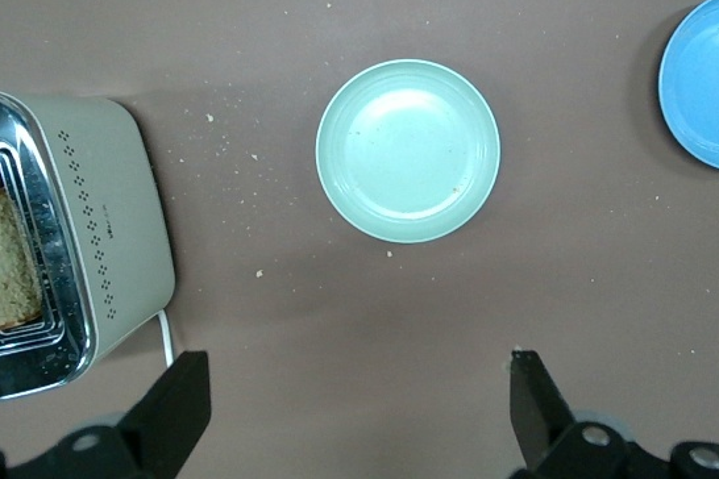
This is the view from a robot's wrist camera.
the mint-green plate at (407, 150) width estimate: 201 mm
nearer item, the mint-green plate at (407, 150) vs the toaster at (107, 203): the toaster
